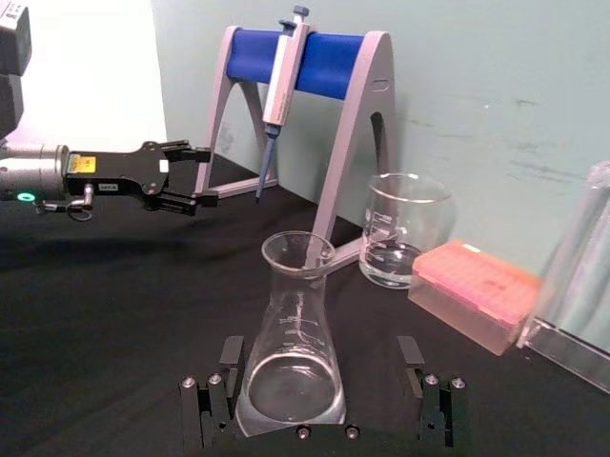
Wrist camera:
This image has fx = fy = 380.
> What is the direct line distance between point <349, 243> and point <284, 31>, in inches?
10.9 inches
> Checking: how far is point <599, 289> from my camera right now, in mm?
367 millimeters
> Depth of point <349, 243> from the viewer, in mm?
514 millimeters
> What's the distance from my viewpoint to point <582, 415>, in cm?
30.7 centimeters
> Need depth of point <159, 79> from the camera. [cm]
106.4 centimeters
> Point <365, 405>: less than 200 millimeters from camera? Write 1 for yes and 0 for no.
0
